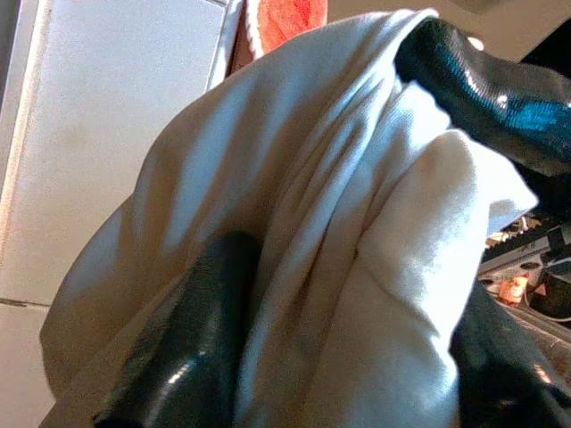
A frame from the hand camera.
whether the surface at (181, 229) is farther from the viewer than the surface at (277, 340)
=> yes
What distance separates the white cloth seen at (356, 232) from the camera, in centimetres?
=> 6.6
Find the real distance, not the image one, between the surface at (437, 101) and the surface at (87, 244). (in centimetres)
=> 11.7
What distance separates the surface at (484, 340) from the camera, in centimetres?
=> 5.7
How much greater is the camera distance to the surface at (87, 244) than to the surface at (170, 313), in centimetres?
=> 5.9
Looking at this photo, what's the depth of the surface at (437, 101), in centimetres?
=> 7.7
